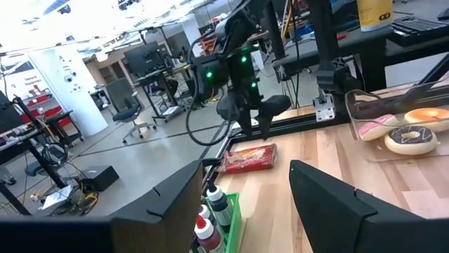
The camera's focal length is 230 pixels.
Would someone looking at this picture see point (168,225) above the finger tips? No.
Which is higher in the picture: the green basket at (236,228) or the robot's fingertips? The robot's fingertips.
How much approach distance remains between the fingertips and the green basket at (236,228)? Roughly 0.228 m.
